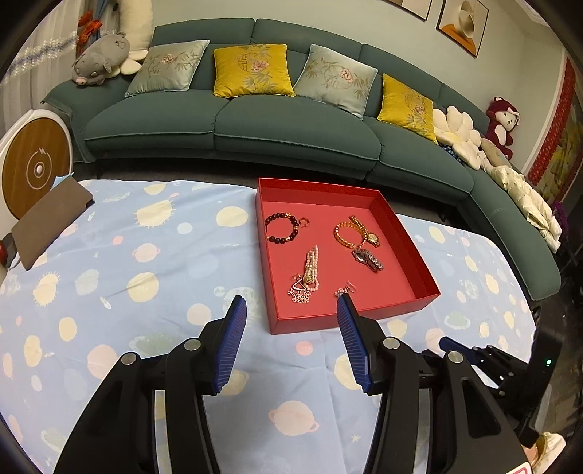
Between point (339,411) and the tablecloth @ (145,255), how far is it (cm)? Roughly is fine.
Answer: 32 cm
If you stretched a string from the red tray @ (328,322) straight to point (137,127), how long would it be (cm)? Roughly is fine.
Answer: 100 cm
What's farther from the viewpoint: point (137,127) or the red tray @ (328,322)?
Answer: Point (137,127)
